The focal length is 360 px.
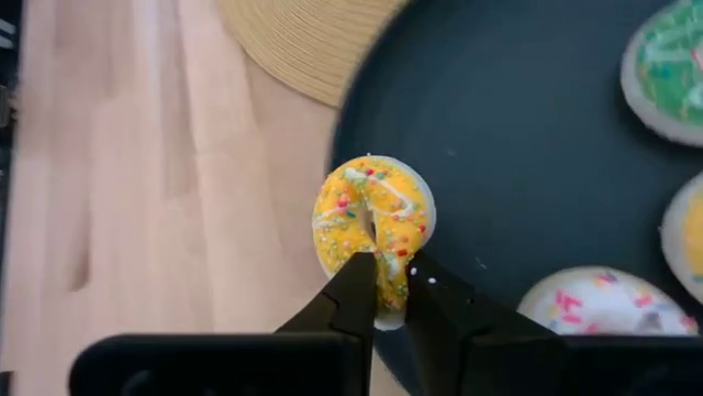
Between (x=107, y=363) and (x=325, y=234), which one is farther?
(x=325, y=234)

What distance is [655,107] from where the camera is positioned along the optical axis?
11.0cm

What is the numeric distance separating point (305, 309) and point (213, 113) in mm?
177

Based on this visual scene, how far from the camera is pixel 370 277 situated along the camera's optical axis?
3.21 inches

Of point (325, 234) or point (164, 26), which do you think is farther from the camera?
point (164, 26)

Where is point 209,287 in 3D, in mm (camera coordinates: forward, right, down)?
(184, -75, 46)

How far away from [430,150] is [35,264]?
0.901ft

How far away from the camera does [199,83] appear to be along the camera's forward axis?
0.221 meters

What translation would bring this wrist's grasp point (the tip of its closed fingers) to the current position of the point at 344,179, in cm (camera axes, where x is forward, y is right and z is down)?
(0.0, -1.3, -2.4)

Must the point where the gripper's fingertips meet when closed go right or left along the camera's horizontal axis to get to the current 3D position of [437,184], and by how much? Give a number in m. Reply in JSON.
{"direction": "right", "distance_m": 0.023}

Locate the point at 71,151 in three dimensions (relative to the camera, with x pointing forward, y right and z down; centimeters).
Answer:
(25.6, -20.5, -3.5)

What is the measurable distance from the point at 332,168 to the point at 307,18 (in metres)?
0.105

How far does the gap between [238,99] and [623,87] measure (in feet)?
0.591

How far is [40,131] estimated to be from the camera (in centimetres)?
27.8

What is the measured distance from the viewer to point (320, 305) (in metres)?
0.067

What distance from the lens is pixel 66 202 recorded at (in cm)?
24.5

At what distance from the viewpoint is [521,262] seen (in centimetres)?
12.6

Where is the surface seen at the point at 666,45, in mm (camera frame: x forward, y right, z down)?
(112, 99, -49)

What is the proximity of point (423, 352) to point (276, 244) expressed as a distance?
0.107 metres

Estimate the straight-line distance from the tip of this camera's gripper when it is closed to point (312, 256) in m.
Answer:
0.064

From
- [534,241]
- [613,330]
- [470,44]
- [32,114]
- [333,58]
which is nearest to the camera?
[613,330]

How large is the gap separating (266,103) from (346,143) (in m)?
0.072

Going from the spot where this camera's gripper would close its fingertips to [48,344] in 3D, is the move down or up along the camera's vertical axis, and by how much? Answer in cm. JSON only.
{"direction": "down", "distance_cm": 7.2}

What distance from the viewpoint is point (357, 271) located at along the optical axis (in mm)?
85

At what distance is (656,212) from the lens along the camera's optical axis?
0.114m

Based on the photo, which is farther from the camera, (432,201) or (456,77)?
(456,77)

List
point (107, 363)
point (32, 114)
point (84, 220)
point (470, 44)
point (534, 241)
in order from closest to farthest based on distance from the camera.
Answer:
point (107, 363)
point (534, 241)
point (470, 44)
point (84, 220)
point (32, 114)
